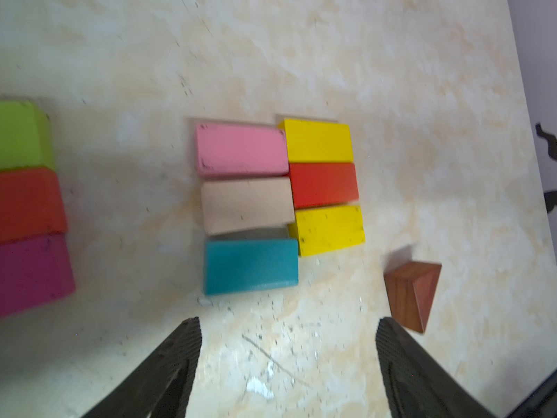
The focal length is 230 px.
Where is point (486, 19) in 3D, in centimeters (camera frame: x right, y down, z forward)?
(33.4, -28.4, 35.2)

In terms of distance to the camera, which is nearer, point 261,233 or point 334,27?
point 261,233

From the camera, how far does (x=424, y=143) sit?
0.257 metres

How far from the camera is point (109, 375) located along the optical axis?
0.128m

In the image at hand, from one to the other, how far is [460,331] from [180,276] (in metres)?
0.293

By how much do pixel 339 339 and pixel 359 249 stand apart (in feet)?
0.230

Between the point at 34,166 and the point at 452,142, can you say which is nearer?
the point at 34,166

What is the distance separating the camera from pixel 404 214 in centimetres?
23.3

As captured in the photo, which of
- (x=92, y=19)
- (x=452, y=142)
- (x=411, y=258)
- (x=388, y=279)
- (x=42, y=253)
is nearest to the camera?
(x=42, y=253)

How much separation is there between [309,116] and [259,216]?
0.314 ft

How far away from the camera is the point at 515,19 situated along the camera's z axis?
16.42 inches

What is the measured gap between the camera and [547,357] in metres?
0.329

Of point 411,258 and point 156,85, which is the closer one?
point 156,85

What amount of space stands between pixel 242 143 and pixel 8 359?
5.93 inches

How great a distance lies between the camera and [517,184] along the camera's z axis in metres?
0.346

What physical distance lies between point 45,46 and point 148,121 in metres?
0.059

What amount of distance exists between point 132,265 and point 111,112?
8.4 cm

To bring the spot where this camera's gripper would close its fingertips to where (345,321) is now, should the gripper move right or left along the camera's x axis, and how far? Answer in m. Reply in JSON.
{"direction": "right", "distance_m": 0.052}

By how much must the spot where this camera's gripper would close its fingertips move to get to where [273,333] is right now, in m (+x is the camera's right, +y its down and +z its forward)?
(-0.006, 0.034, 0.070)

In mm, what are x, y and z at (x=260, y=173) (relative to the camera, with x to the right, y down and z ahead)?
(-12, -23, 157)

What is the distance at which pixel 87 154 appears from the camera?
13.1 centimetres

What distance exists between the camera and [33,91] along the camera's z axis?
123mm

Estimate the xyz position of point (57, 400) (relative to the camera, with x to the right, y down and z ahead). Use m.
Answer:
(-0.107, 0.087, 0.120)

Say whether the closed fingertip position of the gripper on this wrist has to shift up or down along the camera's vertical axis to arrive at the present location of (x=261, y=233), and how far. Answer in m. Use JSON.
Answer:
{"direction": "up", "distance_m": 0.031}

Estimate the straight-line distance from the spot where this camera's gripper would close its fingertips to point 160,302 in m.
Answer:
0.084

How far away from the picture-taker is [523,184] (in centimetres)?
35.5

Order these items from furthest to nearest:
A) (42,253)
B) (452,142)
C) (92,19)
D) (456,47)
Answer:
(456,47) > (452,142) > (92,19) > (42,253)
